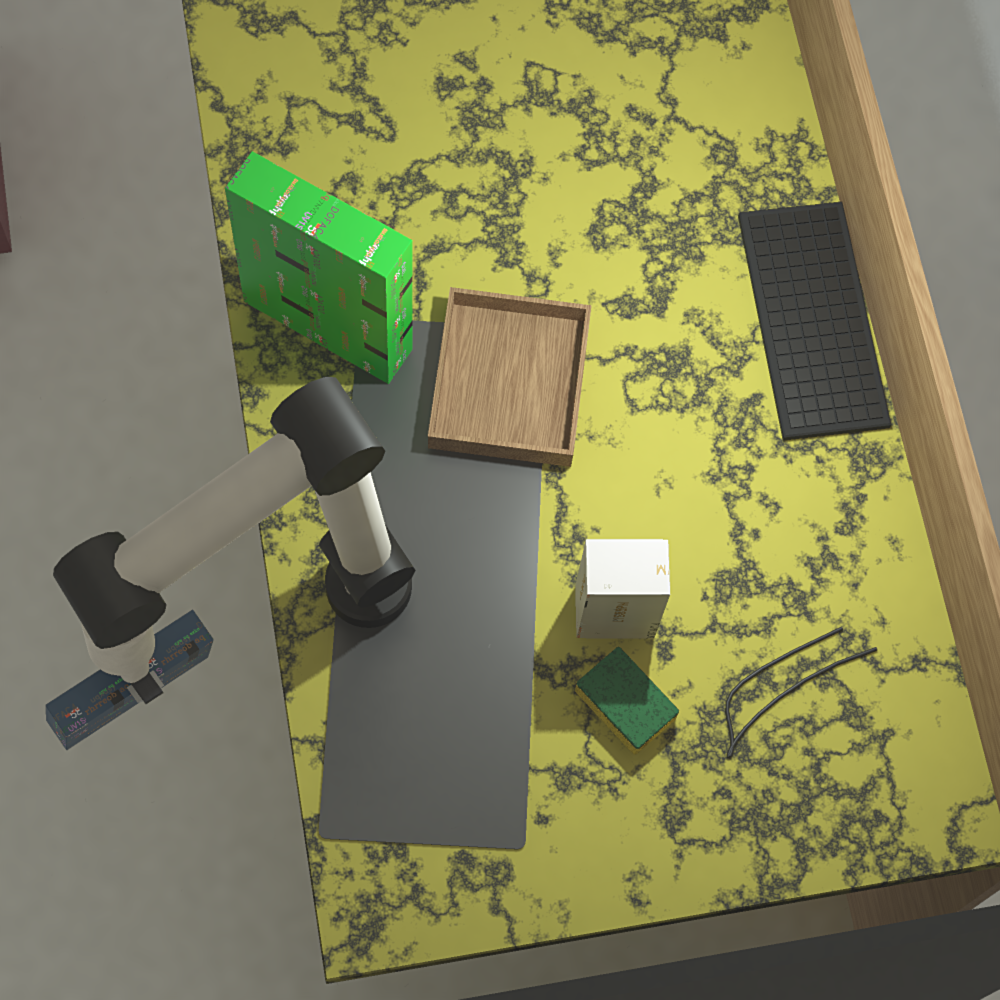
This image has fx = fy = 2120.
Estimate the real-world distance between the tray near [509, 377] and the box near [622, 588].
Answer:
0.37m
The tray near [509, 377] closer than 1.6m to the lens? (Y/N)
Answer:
N
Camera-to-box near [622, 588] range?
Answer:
2.27m
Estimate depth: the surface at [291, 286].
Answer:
2.42m
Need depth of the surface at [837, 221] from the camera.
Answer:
2.60m
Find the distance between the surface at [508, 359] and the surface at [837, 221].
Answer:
0.44m
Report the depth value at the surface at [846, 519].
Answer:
2.48m
